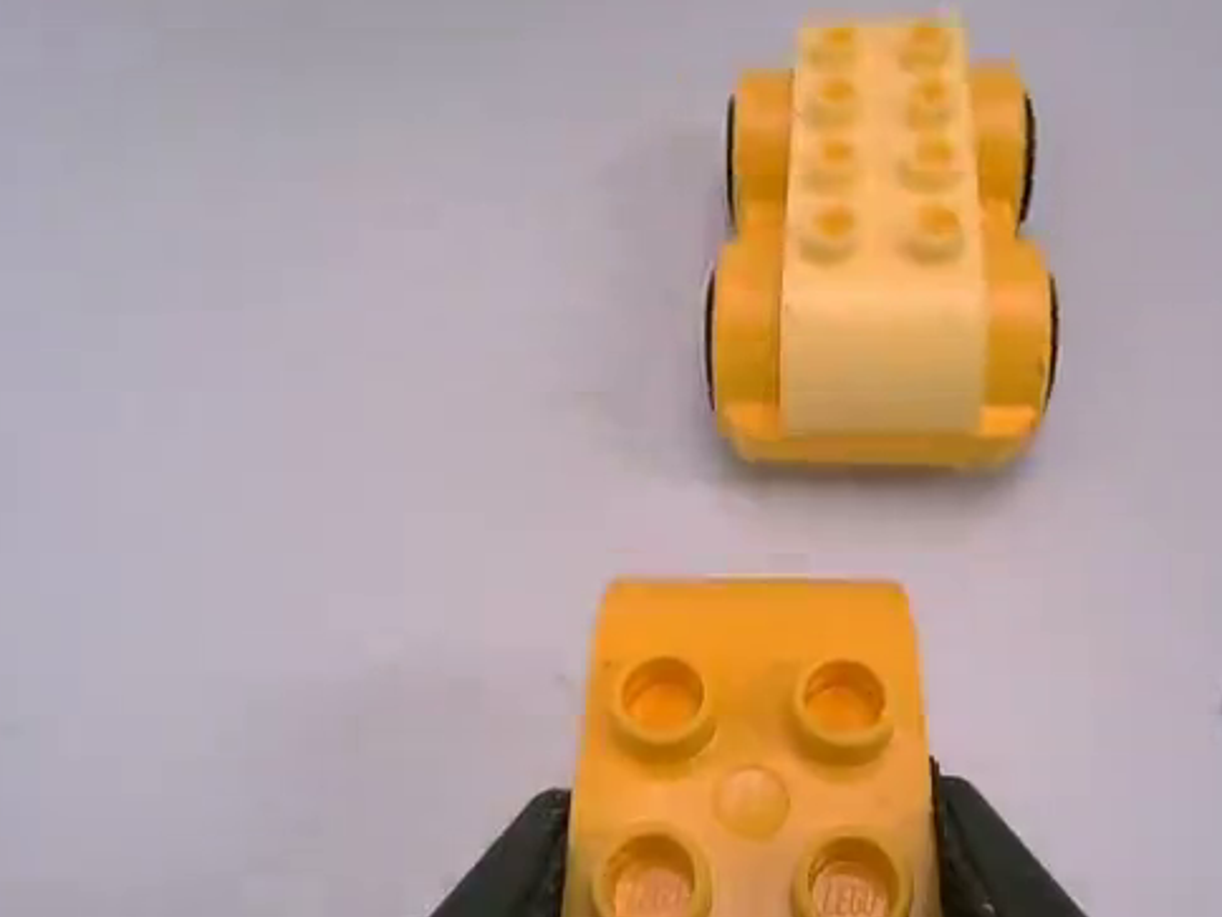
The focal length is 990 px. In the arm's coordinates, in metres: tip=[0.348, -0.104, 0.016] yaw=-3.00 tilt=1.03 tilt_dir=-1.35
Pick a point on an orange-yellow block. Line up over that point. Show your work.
Orange-yellow block: at (753, 701)
Where the gripper would land: (753, 839)
Offset right in the image ≈ 0.001 m
Offset up in the image ≈ 0.010 m
Image right, in the arm's axes = (cos(yaw), sin(yaw)) = (cos(-3.00), sin(-3.00)) = (-0.990, -0.141)
Image up, in the arm's axes = (-sin(yaw), cos(yaw)) = (0.141, -0.990)
Move = offset right · image right + offset up · image up = 0.001 · (-0.990, -0.141) + 0.010 · (0.141, -0.990) = (0.000, -0.010) m
New position = tip + move = (0.348, -0.104) + (0.000, -0.010) = (0.348, -0.114) m
Length of the move = √(0.000² + (-0.010)²) = 0.010 m
Lined up to begin with (within 0.02 m)? 0.010 < 0.02, so yes
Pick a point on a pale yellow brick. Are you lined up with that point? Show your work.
Pale yellow brick: at (882, 372)
Where the gripper would land: (753, 839)
Offset right in the image ≈ 0.018 m
Offset up in the image ≈ 0.075 m
Image right, in the arm's axes = (cos(yaw), sin(yaw)) = (cos(-3.00), sin(-3.00)) = (-0.990, -0.141)
Image up, in the arm's axes = (-sin(yaw), cos(yaw)) = (0.141, -0.990)
Move = offset right · image right + offset up · image up = 0.018 · (-0.990, -0.141) + 0.075 · (0.141, -0.990) = (-0.007, -0.077) m
New position = tip + move = (0.348, -0.104) + (-0.007, -0.077) = (0.341, -0.181) m
Length of the move = √((-0.007)² + (-0.077)²) = 0.077 m
Lined up (within 0.02 m)? 0.077 ≥ 0.02, so no
